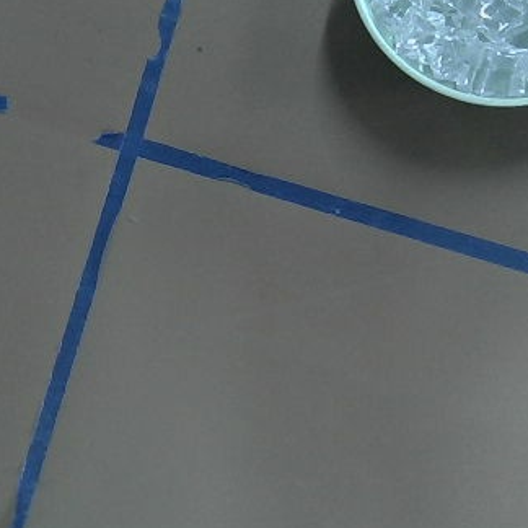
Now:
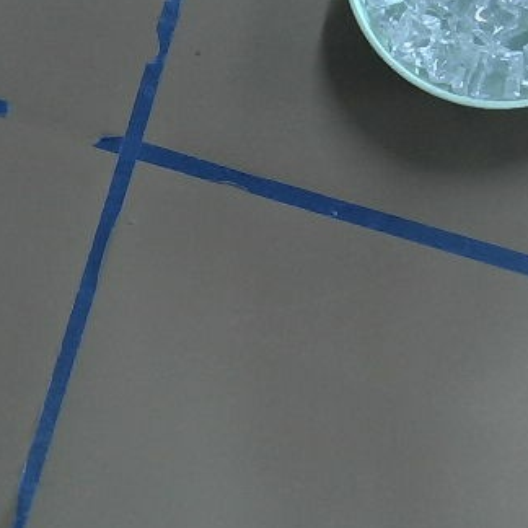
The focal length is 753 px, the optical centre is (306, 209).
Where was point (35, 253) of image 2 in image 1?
[35, 250]
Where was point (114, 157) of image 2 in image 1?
[115, 154]
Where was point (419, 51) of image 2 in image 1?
[423, 48]
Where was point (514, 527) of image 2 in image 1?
[517, 527]
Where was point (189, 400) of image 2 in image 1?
[190, 399]
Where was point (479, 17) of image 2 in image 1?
[484, 13]
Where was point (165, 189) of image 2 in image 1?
[166, 187]
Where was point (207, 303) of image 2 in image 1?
[209, 302]
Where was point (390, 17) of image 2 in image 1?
[394, 13]
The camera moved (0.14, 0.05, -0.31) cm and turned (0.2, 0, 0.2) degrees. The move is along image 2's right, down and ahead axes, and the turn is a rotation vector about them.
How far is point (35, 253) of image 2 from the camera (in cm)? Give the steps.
Match in image 1: (35, 250)
Lens distortion: small
Corrected for the turn = (35, 250) rotated by (-0.2, 0, -0.2) degrees = (35, 254)
Disparity in y = 254 - 253 = 1 px, too small to triangulate
Estimated depth ≈ 40.1 cm
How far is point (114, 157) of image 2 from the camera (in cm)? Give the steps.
Match in image 1: (115, 154)
Lens distortion: small
Corrected for the turn = (115, 154) rotated by (-0.2, 0, -0.2) degrees = (115, 157)
Disparity in x = 115 - 114 = 1 px, too small to triangulate
Estimated depth ≈ 39.7 cm
